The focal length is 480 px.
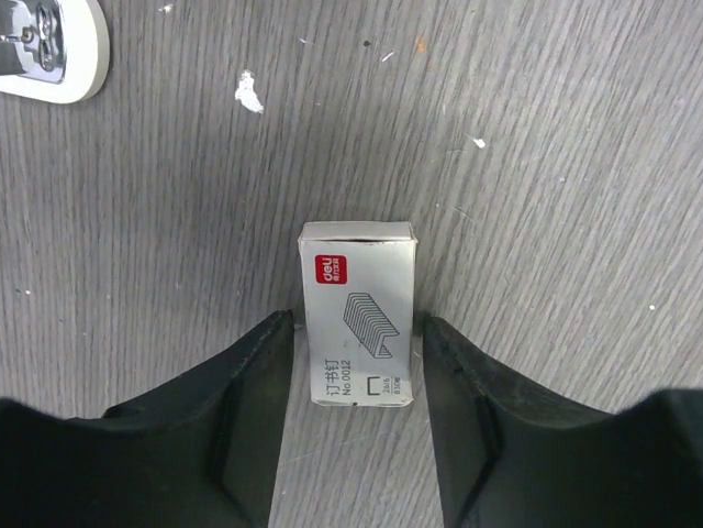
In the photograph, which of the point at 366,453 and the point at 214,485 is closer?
the point at 214,485

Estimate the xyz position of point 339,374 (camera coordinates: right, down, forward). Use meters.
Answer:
(-0.003, 0.032, 0.138)

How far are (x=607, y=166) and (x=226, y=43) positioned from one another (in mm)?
107

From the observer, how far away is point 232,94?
0.13m

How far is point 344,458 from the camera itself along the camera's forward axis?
0.18 metres

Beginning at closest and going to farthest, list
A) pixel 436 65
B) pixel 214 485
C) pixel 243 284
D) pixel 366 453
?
pixel 214 485
pixel 436 65
pixel 243 284
pixel 366 453

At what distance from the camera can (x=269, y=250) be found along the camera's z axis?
14.3 cm

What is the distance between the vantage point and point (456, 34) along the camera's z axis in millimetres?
118

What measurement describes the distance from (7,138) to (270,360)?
98 mm

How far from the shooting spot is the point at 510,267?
0.467 ft

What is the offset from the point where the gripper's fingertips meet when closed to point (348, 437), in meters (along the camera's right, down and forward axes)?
(-0.003, 0.044, 0.023)

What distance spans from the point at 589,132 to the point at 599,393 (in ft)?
0.29

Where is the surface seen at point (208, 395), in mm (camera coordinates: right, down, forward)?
(-25, 23, 83)

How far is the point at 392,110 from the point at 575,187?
0.183 feet

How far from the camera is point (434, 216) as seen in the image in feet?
0.45

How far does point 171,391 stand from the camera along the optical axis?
87 mm

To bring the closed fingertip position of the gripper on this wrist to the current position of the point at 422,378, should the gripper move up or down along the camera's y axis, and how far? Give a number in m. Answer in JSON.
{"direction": "down", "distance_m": 0.020}

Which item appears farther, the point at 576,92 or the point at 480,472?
the point at 576,92

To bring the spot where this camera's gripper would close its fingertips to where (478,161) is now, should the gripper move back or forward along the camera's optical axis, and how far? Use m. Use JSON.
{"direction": "back", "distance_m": 0.019}

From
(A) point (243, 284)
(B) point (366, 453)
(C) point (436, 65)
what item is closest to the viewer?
(C) point (436, 65)

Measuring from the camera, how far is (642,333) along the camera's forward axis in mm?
150

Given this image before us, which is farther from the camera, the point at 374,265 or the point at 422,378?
the point at 422,378

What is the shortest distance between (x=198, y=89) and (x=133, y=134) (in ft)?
0.07

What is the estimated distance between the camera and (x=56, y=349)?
0.16m

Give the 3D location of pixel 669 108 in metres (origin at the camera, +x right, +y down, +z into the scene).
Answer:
(0.084, -0.041, 0.122)

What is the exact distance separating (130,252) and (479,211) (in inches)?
4.15

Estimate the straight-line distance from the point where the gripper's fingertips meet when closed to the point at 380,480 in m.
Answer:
0.07
